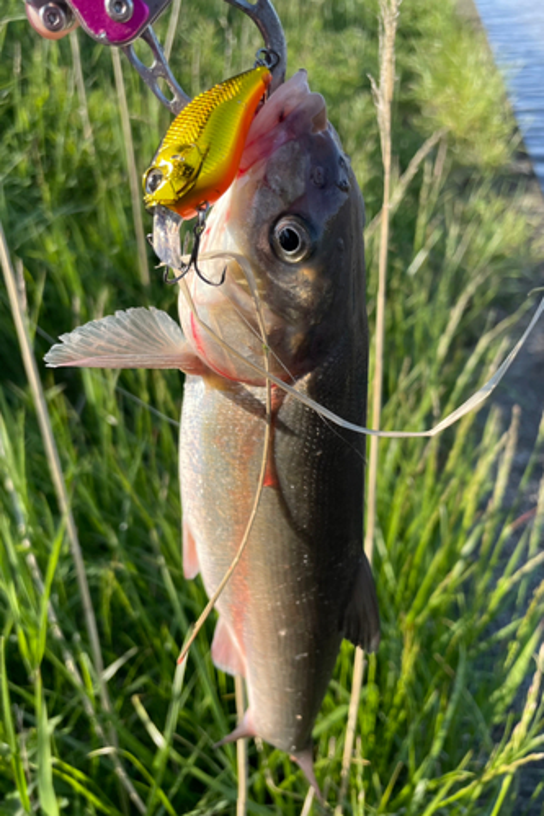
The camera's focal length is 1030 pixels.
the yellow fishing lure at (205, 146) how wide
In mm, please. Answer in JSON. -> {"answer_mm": 25}
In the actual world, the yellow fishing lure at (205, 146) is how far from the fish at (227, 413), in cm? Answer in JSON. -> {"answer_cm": 12.4}
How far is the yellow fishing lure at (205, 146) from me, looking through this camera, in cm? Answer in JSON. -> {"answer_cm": 33.1}
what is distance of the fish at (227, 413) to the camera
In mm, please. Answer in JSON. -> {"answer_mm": 421}
